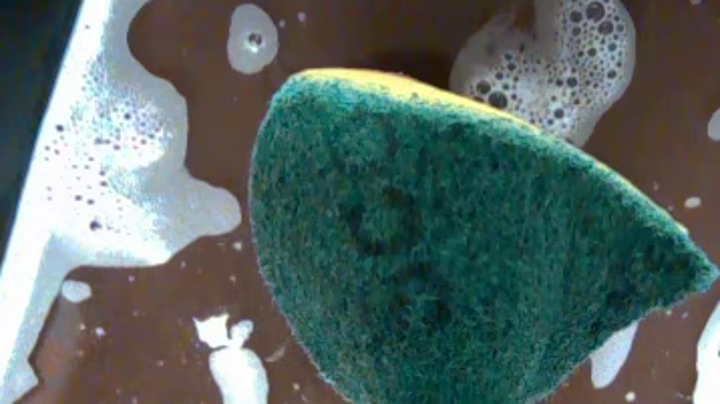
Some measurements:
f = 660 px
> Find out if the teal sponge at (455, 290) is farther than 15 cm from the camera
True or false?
False.
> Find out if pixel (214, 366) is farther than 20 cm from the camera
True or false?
False.
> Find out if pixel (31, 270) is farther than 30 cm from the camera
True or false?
False.
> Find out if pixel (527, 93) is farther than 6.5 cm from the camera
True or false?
True.
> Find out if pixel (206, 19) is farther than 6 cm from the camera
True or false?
True.
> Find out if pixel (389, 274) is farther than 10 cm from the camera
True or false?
False.
